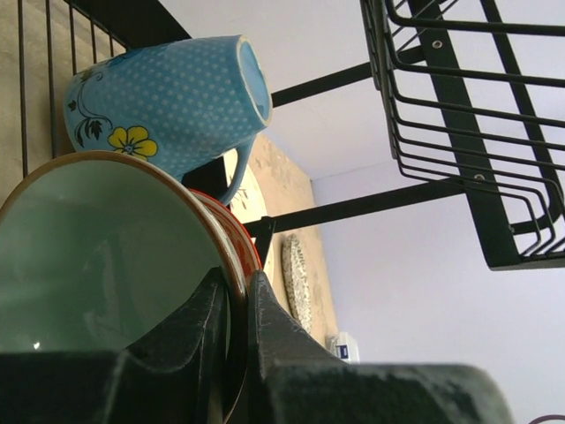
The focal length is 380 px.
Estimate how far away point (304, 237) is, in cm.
80.9
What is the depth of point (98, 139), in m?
0.213
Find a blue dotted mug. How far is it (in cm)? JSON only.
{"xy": [169, 105], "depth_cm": 20.5}
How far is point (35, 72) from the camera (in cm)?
22.6
